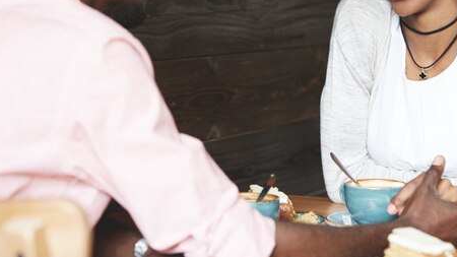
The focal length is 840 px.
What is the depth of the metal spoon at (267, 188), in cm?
130.0
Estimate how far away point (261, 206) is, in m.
1.23
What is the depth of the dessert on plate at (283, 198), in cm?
143.0
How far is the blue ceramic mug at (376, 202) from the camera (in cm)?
128.5
